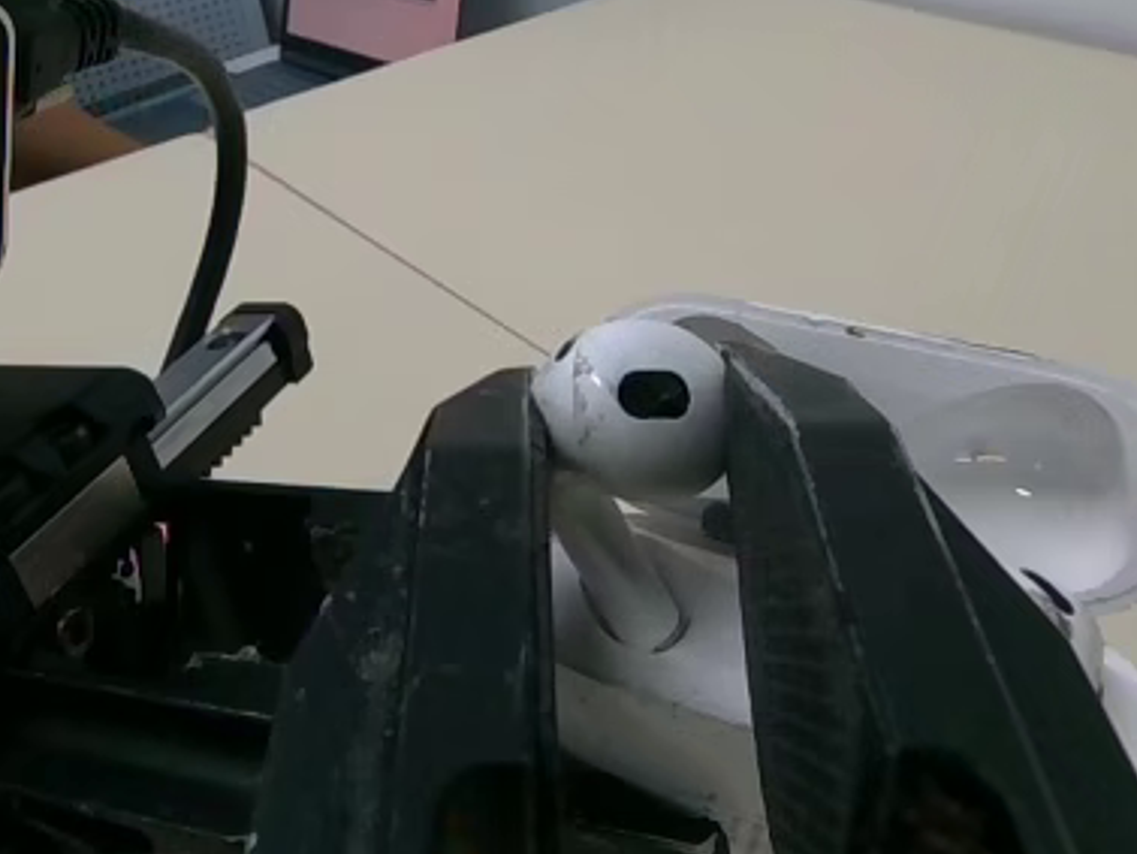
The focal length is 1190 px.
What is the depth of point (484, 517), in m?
0.072
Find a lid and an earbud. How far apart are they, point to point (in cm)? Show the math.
Lid: pixel (1066, 466), depth ≈ 10.3 cm
Earbud: pixel (631, 396), depth ≈ 9.5 cm
Offset in the image plane ≈ 3.9 cm
Depth offset = 10.3 − 9.5 = 0.8 cm
Distance = √(offset in the image plane² + depth offset²) = √(3.9² + 0.8²) = 4.0 cm
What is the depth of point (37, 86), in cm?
13.7
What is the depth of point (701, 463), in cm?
9.4
